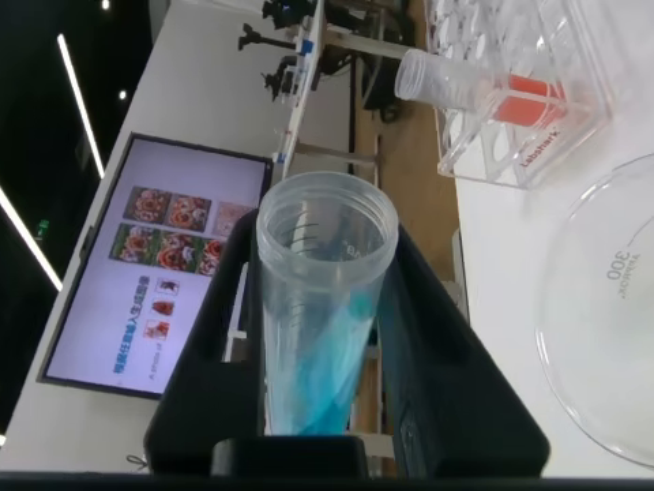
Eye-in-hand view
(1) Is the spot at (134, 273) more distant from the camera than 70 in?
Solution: yep
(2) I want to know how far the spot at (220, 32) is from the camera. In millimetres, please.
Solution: That's 4275 mm.
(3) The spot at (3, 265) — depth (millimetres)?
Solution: I'd estimate 4243 mm.
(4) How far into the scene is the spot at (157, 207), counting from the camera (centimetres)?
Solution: The camera is 305.7 cm from the spot at (157, 207).
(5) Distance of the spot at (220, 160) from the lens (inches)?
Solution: 133.1 in from the camera.
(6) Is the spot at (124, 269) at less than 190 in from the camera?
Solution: yep
